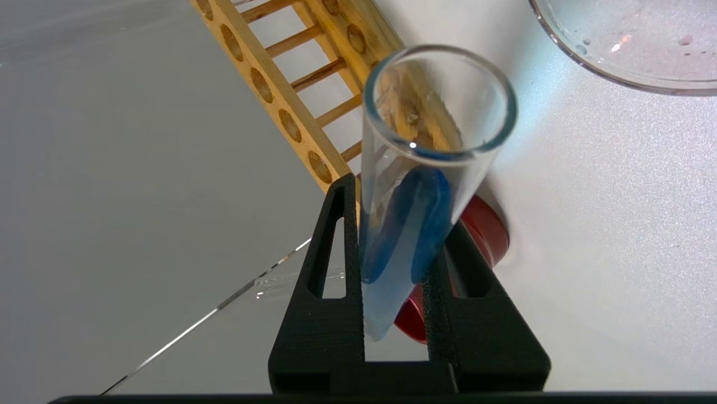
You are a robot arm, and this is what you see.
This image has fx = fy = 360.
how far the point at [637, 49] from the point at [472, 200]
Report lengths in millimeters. 151 millimeters
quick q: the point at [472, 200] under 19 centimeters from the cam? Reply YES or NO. NO
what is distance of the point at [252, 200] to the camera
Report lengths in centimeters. 39.8 centimeters
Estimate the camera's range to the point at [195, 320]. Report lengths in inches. 14.2 inches
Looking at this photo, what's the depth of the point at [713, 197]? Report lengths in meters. 0.139 meters
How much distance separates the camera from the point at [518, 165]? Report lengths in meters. 0.208 meters
